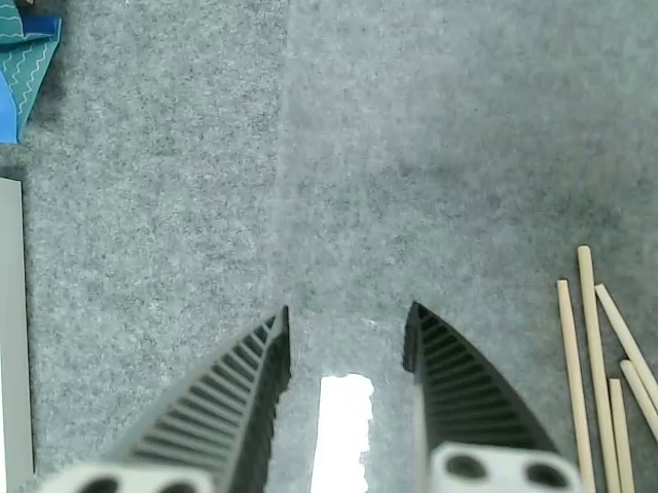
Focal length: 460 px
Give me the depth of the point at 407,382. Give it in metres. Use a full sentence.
The point at 407,382 is at a depth of 0.256 metres.
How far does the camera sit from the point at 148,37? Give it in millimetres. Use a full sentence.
The point at 148,37 is at a depth of 281 millimetres.
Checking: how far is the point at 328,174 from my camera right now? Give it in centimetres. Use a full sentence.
The camera is separated from the point at 328,174 by 26.3 centimetres.
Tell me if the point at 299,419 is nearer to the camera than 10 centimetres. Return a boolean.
false
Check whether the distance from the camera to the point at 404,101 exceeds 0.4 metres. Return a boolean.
false
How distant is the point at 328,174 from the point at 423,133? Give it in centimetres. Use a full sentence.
The point at 423,133 and the point at 328,174 are 5.7 centimetres apart.
